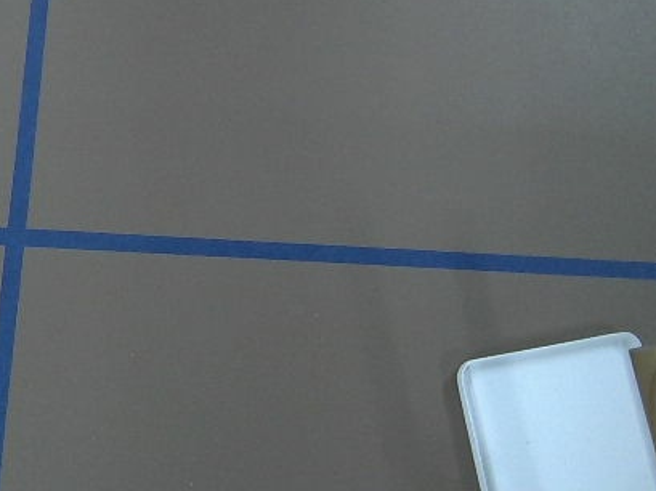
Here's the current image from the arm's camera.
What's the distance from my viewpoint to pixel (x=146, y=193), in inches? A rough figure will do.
Depth: 16 in.
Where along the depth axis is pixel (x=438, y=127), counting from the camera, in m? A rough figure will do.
The depth is 0.44 m.
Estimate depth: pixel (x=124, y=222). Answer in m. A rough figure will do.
The camera is 0.40 m from pixel (x=124, y=222).
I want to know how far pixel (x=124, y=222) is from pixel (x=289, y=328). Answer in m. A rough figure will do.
That's roughly 0.11 m.
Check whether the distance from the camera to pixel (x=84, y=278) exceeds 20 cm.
yes
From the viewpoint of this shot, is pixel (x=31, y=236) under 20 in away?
yes
